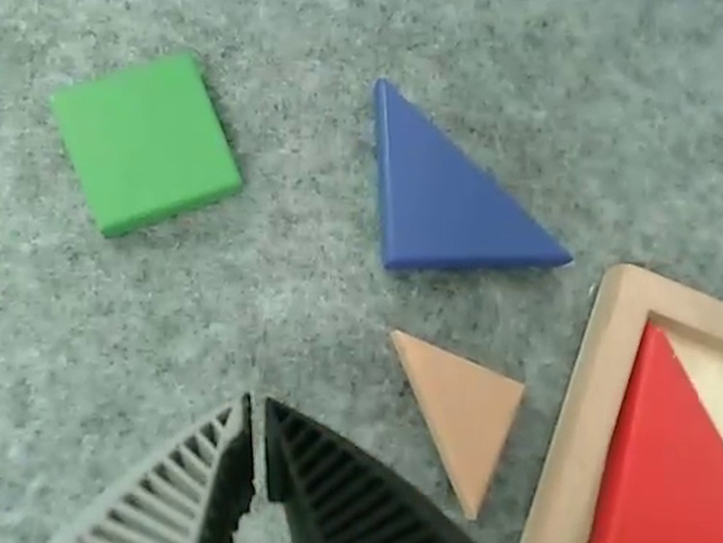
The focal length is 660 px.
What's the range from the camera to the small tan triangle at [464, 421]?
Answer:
14.8 cm
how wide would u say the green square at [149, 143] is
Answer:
3.3 cm
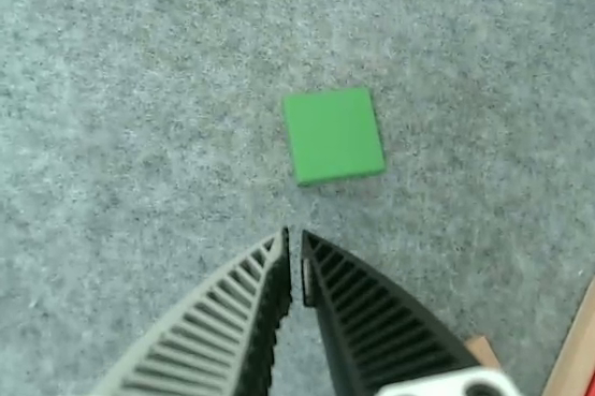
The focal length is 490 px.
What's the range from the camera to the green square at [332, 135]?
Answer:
17.5 cm
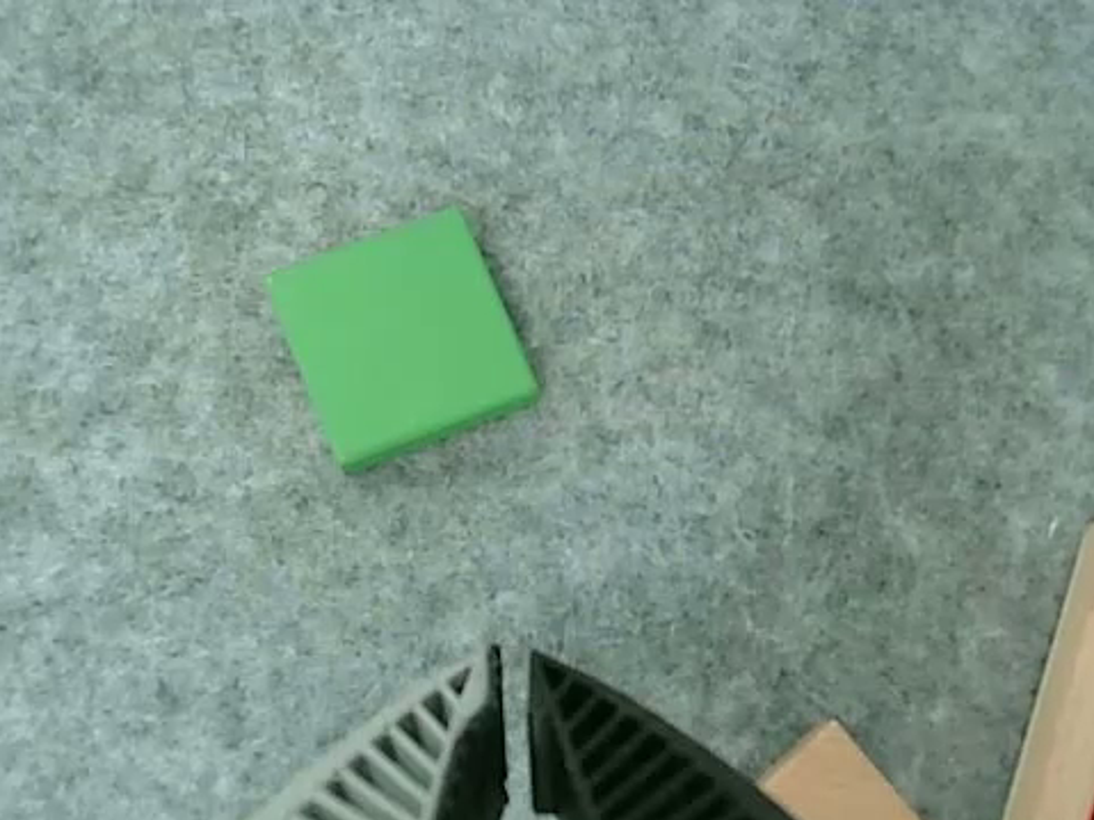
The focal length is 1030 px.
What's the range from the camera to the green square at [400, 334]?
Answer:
17.2 cm
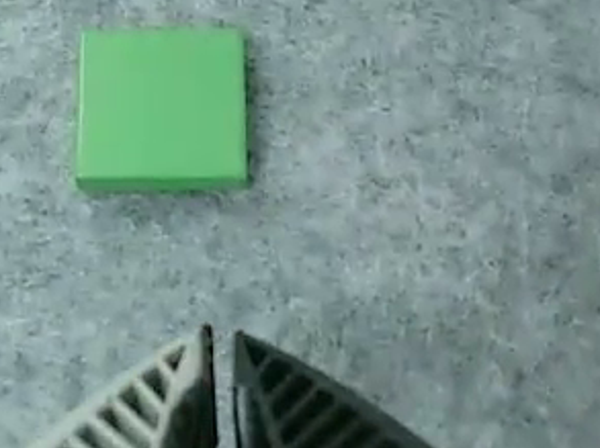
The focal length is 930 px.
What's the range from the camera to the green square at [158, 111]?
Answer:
19.1 cm
